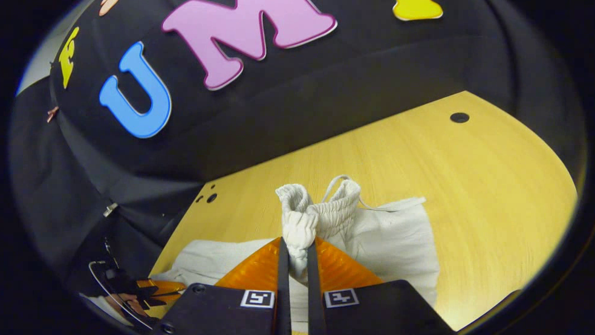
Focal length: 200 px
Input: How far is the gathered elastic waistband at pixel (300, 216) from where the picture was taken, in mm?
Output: 137mm
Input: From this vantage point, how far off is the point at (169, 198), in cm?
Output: 76.1cm
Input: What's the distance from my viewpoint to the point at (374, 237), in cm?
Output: 25.9cm
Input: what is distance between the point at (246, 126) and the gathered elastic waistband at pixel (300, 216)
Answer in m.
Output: 0.475m
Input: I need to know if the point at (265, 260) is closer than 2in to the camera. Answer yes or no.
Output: No
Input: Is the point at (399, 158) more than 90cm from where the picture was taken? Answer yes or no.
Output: No
